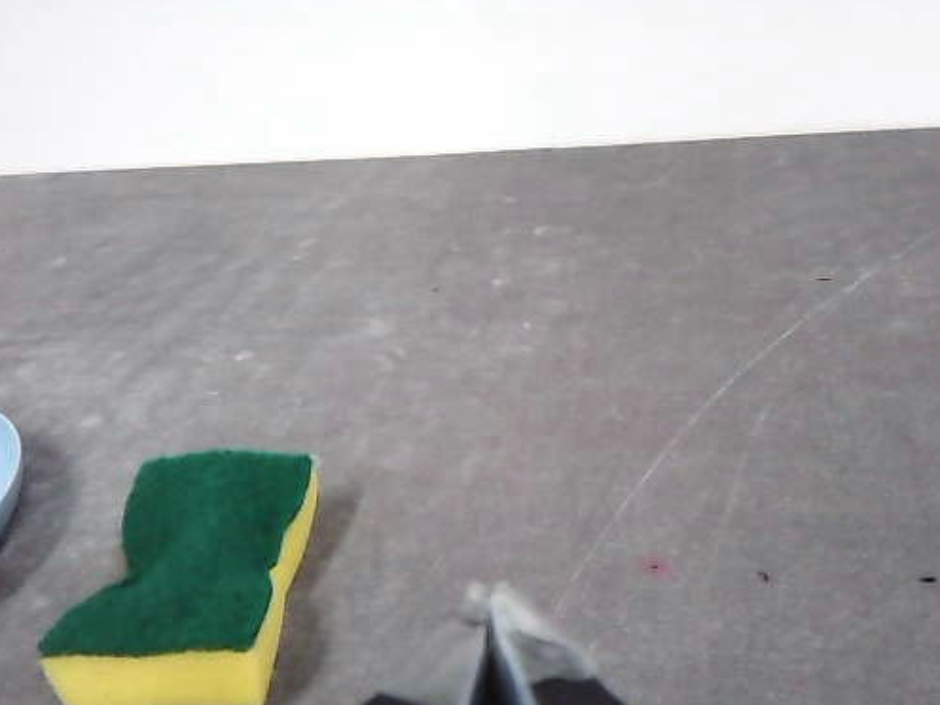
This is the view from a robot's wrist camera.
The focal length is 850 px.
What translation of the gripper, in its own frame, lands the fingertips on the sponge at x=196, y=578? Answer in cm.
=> 9.5 to the left; 6.8 down; 12.9 forward
